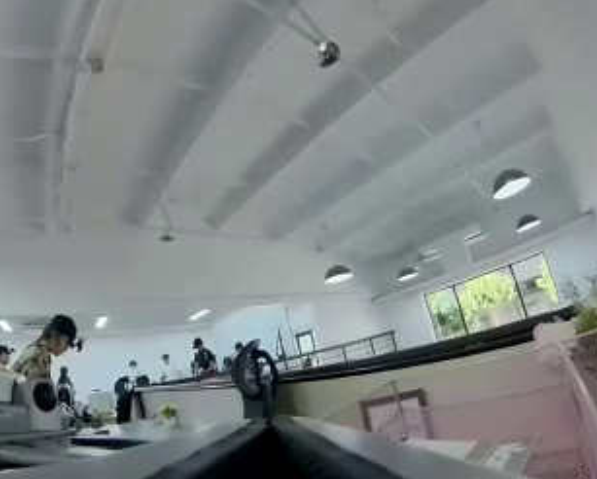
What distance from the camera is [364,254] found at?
666.8 cm

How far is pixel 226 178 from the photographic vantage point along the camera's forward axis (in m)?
4.147

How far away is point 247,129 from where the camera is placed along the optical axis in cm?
345.4

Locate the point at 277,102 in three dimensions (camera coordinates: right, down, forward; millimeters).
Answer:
(-227, -1576, 3234)

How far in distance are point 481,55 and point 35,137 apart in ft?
16.081

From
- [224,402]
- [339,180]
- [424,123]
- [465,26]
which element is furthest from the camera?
[339,180]

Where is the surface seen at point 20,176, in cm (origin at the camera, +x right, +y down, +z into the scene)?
(-313.7, -81.3, 251.7)

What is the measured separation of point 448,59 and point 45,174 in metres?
4.780

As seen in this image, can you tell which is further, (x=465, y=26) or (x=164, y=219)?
(x=164, y=219)

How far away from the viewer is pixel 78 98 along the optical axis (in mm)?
2025

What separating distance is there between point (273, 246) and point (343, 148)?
97.69 inches

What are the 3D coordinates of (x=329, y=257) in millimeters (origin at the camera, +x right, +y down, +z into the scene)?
(680, 395, 6361)

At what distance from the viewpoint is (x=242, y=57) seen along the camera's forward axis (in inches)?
97.97

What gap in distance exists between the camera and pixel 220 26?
2.217 m

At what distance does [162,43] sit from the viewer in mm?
2136

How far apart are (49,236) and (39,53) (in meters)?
2.994

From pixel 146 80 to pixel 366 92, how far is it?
2367 millimetres

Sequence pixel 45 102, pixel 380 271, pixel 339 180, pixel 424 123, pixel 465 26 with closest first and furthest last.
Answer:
1. pixel 45 102
2. pixel 465 26
3. pixel 424 123
4. pixel 339 180
5. pixel 380 271

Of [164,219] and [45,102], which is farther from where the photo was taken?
[164,219]

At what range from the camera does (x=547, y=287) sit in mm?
4611

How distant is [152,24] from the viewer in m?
1.939

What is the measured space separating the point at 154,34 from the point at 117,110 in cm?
88.3

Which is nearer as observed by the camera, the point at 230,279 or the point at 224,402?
the point at 224,402
